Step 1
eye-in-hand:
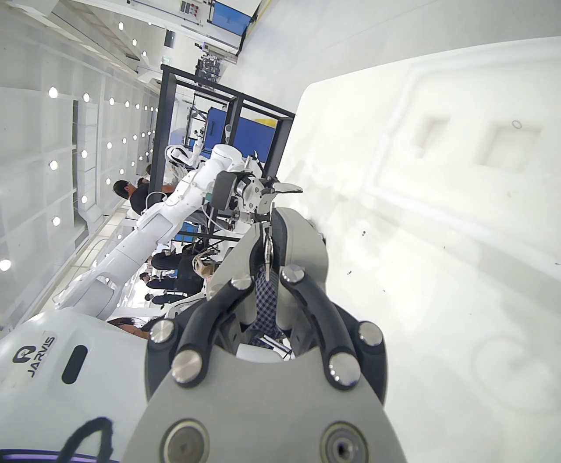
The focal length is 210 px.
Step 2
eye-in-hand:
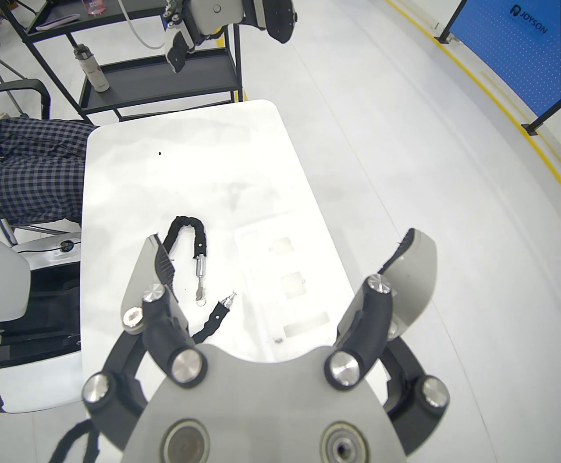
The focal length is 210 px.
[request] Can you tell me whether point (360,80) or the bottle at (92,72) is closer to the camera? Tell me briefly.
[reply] It's the bottle at (92,72).
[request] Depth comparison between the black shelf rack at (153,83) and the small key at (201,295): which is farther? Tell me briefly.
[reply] Probably the black shelf rack.
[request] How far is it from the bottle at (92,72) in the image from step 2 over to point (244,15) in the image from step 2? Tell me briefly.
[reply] It comes to 1053 millimeters.
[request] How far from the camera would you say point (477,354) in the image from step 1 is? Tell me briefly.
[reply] Its depth is about 213 millimeters.
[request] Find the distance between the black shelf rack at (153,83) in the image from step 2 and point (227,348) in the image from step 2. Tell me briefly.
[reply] My estimate is 1179 millimeters.
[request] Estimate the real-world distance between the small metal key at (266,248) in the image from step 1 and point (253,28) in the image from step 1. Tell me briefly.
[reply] That's roughly 5990 millimeters.
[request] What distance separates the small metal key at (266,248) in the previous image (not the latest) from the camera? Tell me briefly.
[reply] 112 millimeters, roughly.
